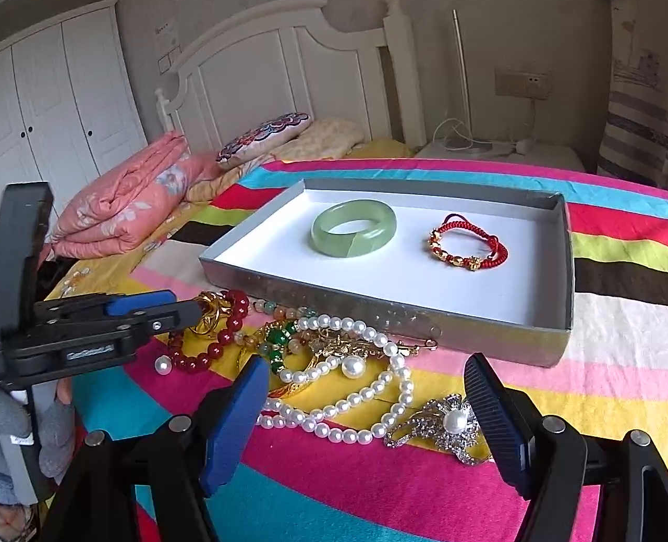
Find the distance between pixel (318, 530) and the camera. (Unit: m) roughly 0.110 m
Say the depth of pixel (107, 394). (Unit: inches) roughly 8.2 in
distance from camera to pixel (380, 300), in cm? roughly 17.9 cm
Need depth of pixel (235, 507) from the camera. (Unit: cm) roughly 12.6 cm
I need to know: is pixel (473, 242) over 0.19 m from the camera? yes
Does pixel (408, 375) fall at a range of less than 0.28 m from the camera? yes
